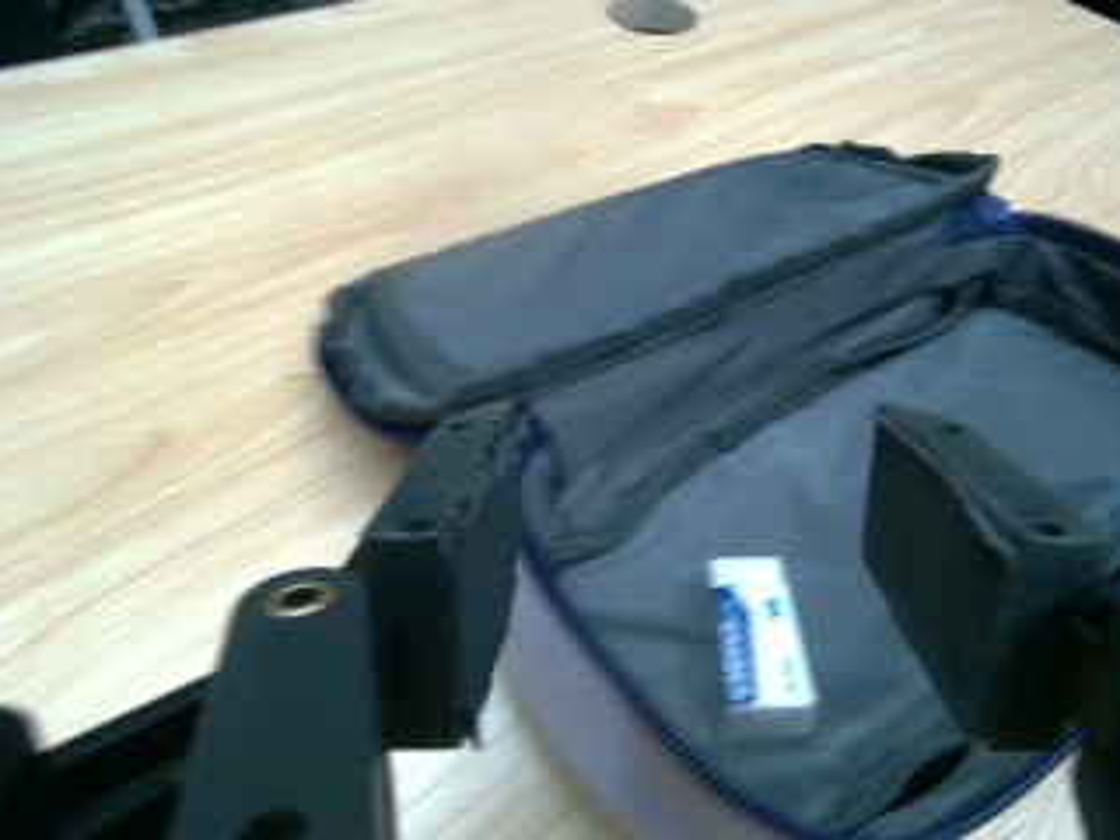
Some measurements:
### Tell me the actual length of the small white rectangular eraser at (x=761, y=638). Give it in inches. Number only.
1.6

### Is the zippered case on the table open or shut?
Wide open

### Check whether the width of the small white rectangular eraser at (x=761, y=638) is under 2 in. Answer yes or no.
yes

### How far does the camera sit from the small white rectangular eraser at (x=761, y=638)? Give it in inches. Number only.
6.6

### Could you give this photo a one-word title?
Grasping

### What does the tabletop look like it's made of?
It looks like light-coloured wood or a wood-grain laminate.

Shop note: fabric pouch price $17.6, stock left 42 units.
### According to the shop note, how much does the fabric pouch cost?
The fabric pouch costs $17.6.

